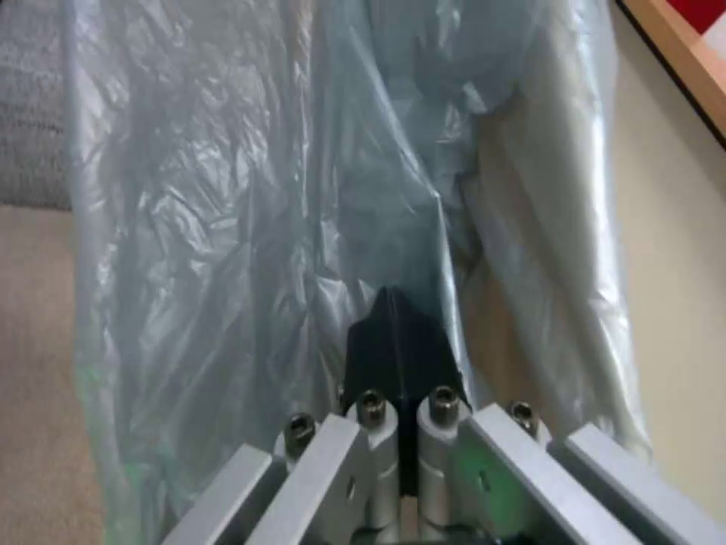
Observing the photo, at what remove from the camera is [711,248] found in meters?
0.277
